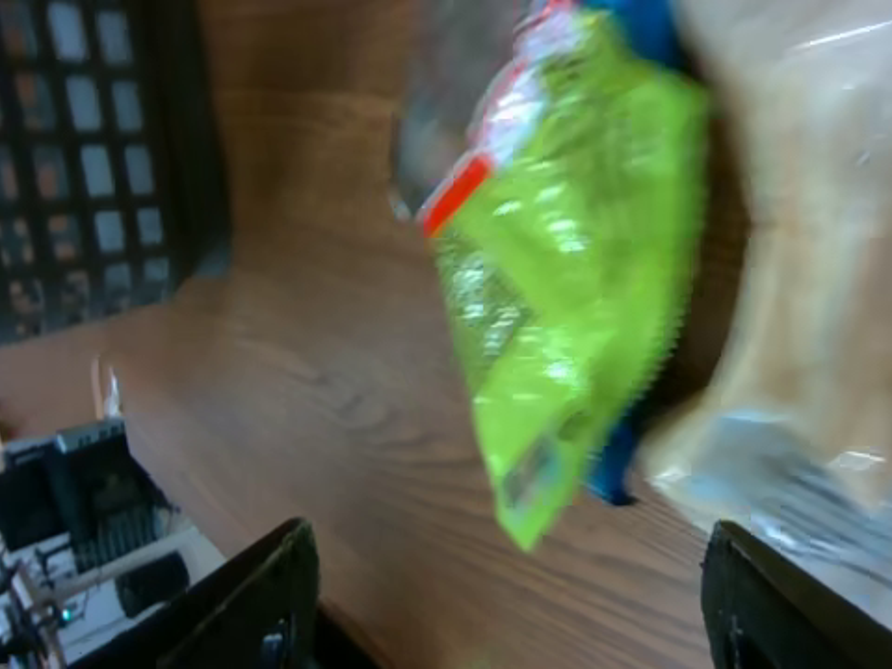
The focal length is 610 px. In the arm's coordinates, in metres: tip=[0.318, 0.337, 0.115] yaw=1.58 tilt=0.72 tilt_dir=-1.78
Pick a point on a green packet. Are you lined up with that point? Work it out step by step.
Green packet: at (560, 216)
Where the gripper would land if it went straight down: (696, 415)
Error right in the picture ≈ -0.034 m
Error up in the picture ≈ 0.046 m
Picture right, in the arm's axes = (cos(yaw), sin(yaw)) = (cos(1.58), sin(1.58)) = (-0.009, 1.000)
Picture up, in the arm's axes = (-sin(yaw), cos(yaw)) = (-1.000, -0.009)
Move = error right · picture right + error up · picture up = -0.034 · (-0.009, 1.000) + 0.046 · (-1.000, -0.009) = (-0.046, -0.034) m
Goal = tip + move = (0.318, 0.337) + (-0.046, -0.034) = (0.272, 0.303) m
Distance to move = √((-0.046)² + (-0.034)²) = 0.057 m
Lined up (within 0.02 m)? 0.057 ≥ 0.02, so no
